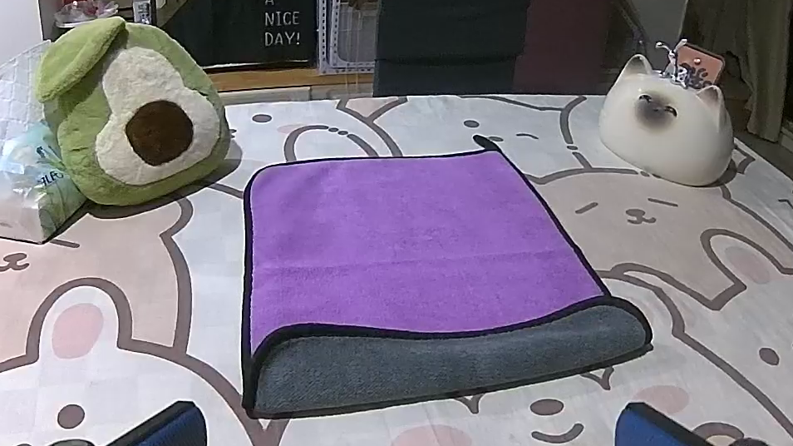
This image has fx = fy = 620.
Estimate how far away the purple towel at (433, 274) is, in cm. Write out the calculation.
True size: about 29.8 cm
Edge pixels: (241, 296), (586, 258)
Size in the image = sqrt((586 - 241)^2 + (296 - 258)^2) = 347 px
Depth = focal length * true size / size in the image = 620 * 29.8 / 347 = 53.2 cm
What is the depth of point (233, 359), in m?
0.42
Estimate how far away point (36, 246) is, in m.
0.50
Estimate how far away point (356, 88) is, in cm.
226.3
